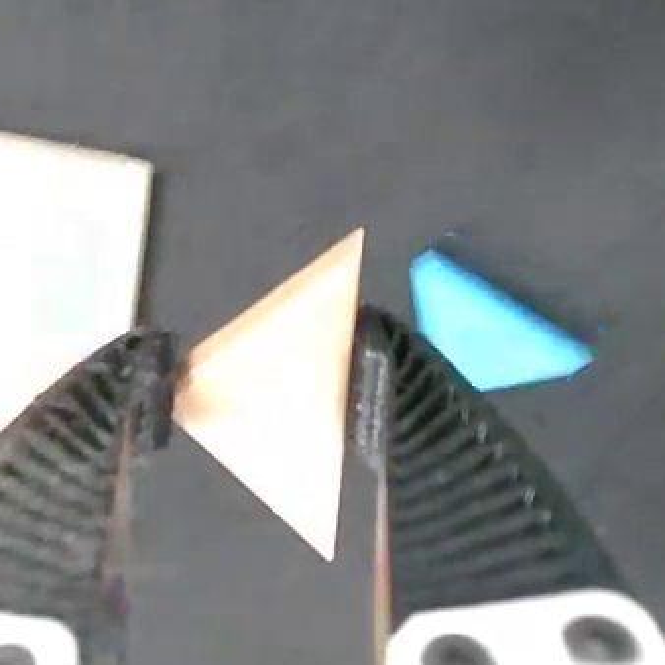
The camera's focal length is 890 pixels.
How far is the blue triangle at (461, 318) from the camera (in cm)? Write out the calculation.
Real size ≈ 4.0 cm
Edge pixels: (409, 283), (551, 379)
Size in pixels = sqrt((551 - 409)^2 + (379 - 283)^2) = 171 px
Depth = focal length * real size / size in pixels = 890 * 4.0 / 171 = 20.8 cm
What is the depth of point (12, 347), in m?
0.221
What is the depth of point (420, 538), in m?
0.088
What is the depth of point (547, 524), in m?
0.089
